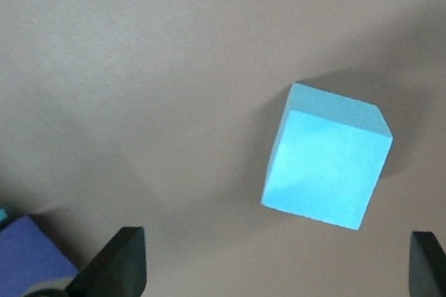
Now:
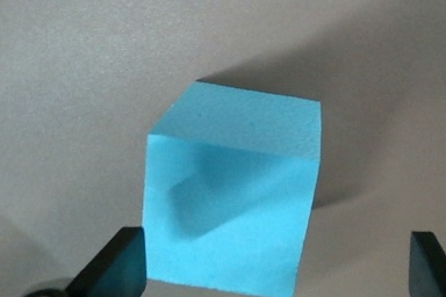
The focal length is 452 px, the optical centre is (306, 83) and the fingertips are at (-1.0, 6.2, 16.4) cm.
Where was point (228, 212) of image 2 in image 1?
[328, 165]
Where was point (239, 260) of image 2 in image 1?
[329, 198]
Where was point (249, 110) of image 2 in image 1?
[339, 105]
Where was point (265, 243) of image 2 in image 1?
[348, 188]
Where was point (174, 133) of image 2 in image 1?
[303, 112]
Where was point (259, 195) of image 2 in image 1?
[351, 156]
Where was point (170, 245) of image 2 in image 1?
[286, 184]
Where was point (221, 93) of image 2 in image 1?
[315, 92]
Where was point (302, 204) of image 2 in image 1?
[377, 164]
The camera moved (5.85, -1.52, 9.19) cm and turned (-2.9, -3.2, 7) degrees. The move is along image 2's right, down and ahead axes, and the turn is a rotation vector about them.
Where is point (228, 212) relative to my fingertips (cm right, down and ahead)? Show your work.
In image 1: (328, 165)
Lens distortion: small
Without the rotation = (328, 165) rotated by (2.9, 3.2, -7) degrees = (362, 137)
Disparity in x = 362 - 228 = 134 px
Pixels from centre = 362 - 306 = 56 px
Depth = (focal length * move right - pixels from centre * move ahead) / disparity = (452 * 5.85 - 56 * 9.19) / 134 = (2644.2 - 514.64) / 134 = 2129.56 / 134 = 15.9 cm
Right of the camera = (x - centre x) * depth / focal length = (228 - 306) * 15.9 / 452 = -2.7 cm
Down from the camera = (y - centre y) * depth / focal length = (212 - 83) * 15.9 / 452 = 4.5 cm
Offset = (right, down, depth) - fingertips = (-2.7, 4.5, 15.9) - (-1.0, 6.2, 16.4) = (-1.7, -1.7, -0.5) cm
If I closed now, would that point be between the fingertips? maybe
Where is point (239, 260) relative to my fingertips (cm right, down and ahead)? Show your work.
In image 1: (329, 198)
Lens distortion: small
Without the rotation = (329, 198) rotated by (2.9, 3.2, -7) degrees = (366, 169)
Disparity in x = 366 - 239 = 127 px
Pixels from centre = 366 - 306 = 60 px
Depth = (focal length * move right - pixels from centre * move ahead) / disparity = (452 * 5.85 - 60 * 9.19) / 127 = (2644.2 - 551.4) / 127 = 2092.8 / 127 = 16.5 cm
Right of the camera = (x - centre x) * depth / focal length = (239 - 306) * 16.5 / 452 = -2.4 cm
Down from the camera = (y - centre y) * depth / focal length = (260 - 83) * 16.5 / 452 = 6.5 cm
Offset = (right, down, depth) - fingertips = (-2.4, 6.5, 16.5) - (-1.0, 6.2, 16.4) = (-1.4, 0.3, 0.1) cm
If I closed now, would that point be between the fingertips? yes
